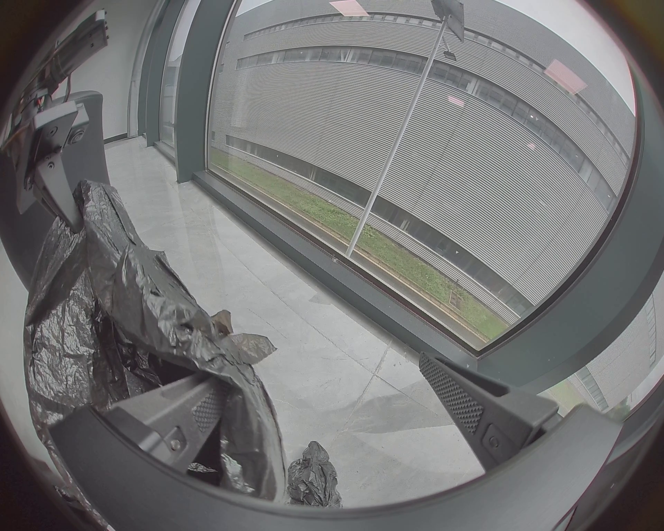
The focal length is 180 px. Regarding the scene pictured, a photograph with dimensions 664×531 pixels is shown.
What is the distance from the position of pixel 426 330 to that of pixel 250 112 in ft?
2.861

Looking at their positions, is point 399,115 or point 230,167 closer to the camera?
point 399,115

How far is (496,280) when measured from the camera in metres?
0.312

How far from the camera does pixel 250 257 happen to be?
48.7 centimetres

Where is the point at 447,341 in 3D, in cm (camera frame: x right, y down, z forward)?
(30.0, 19.5, 39.9)

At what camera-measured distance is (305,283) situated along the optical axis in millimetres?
477

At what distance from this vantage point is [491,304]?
0.336 m

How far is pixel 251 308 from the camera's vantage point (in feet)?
1.249

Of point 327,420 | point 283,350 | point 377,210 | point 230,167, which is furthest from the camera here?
point 230,167

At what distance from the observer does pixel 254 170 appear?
1.893 ft

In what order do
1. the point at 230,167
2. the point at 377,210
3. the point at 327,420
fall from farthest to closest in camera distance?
1. the point at 230,167
2. the point at 377,210
3. the point at 327,420

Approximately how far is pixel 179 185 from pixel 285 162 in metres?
0.631

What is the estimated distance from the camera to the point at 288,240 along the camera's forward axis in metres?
0.518

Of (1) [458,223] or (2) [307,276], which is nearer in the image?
(1) [458,223]

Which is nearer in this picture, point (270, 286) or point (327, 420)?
point (327, 420)

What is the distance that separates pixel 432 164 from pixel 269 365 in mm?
508

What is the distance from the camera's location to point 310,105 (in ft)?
1.208

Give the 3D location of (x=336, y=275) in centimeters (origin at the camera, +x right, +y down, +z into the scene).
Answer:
(1.2, 2.3, 47.0)

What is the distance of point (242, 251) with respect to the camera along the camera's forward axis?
494 mm

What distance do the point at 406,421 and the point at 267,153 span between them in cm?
81.5

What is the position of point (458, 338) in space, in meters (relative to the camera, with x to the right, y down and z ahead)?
(0.342, 0.195, 0.405)

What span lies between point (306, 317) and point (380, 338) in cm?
18.7

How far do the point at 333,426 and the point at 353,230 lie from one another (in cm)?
44.2
